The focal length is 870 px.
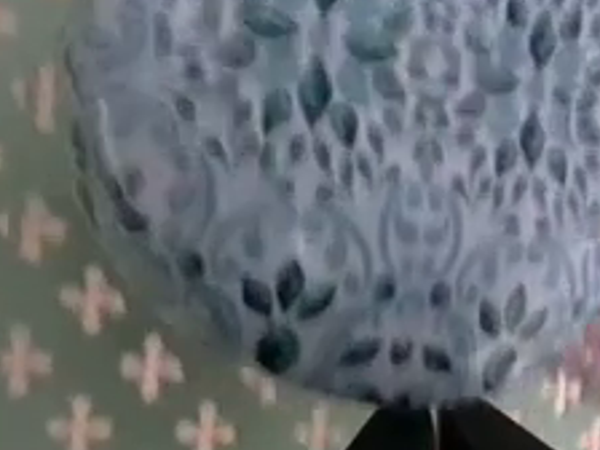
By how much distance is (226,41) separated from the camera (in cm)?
8.3

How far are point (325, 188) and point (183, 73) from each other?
1.7 cm

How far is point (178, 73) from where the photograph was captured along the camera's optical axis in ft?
0.272

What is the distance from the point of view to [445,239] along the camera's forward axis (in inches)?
3.45

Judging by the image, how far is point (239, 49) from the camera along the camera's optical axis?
83mm

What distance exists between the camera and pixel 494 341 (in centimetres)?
8.9

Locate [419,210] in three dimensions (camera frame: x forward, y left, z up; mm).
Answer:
(87, -12, 1)

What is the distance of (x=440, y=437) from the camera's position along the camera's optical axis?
0.299 feet

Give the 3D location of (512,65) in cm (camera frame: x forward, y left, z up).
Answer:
(8.8, -2.2, 1.6)

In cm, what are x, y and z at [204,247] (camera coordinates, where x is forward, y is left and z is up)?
(8.6, 0.9, -0.2)

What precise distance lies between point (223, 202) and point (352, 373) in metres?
0.021

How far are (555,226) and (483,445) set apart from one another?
2.4 cm

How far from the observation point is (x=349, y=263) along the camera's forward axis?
0.087 meters

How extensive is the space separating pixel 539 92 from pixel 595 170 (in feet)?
0.034

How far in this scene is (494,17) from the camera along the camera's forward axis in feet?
0.286

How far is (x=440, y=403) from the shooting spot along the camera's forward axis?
0.087 metres
